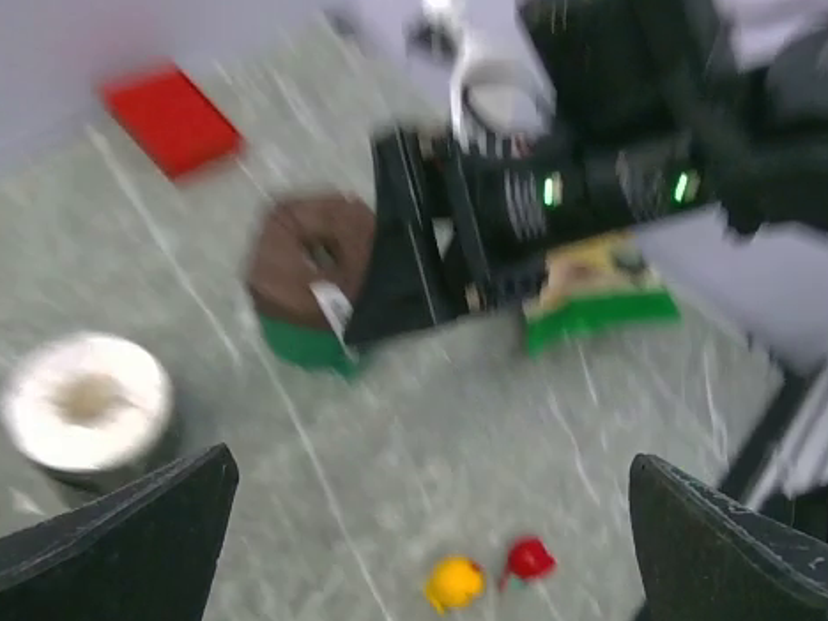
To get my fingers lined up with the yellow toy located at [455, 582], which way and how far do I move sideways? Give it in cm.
0.4 cm to the right
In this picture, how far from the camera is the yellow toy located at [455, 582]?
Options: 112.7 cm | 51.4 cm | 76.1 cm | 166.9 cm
51.4 cm
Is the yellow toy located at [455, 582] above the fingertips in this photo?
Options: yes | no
no
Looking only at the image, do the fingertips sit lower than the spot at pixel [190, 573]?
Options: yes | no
no
